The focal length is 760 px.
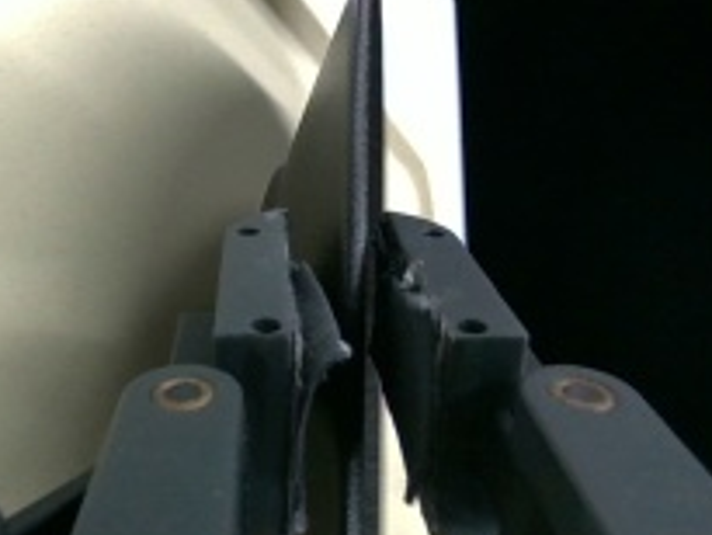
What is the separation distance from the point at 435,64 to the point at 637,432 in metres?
0.514

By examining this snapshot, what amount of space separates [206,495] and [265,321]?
0.093 feet

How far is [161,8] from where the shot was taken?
0.178 metres

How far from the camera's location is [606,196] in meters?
1.111

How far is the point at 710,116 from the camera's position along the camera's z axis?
3.539ft

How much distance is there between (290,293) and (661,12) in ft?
3.693

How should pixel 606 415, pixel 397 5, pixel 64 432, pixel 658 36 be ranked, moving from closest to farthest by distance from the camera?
pixel 606 415 < pixel 64 432 < pixel 397 5 < pixel 658 36

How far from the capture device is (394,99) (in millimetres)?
422

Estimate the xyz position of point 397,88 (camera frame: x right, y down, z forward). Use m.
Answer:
(0.023, -0.102, 0.430)

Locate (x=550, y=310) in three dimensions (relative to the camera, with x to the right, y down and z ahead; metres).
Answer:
(0.278, 0.062, 1.139)

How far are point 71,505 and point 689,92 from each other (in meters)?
1.151

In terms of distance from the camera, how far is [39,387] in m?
0.132

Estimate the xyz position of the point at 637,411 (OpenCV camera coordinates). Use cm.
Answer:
(2.5, 1.3, 7.2)

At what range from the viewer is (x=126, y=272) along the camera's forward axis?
0.161m

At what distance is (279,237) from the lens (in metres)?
0.116

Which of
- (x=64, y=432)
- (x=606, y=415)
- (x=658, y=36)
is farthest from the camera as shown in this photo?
(x=658, y=36)

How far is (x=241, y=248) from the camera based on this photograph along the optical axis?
0.108 metres

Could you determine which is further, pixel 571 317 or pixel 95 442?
pixel 571 317

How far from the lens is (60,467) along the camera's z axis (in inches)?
5.40

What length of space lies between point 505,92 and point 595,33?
14.6 centimetres

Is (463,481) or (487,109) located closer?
(463,481)

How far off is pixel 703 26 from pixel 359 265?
3.643 feet

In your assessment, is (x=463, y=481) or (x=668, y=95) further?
(x=668, y=95)
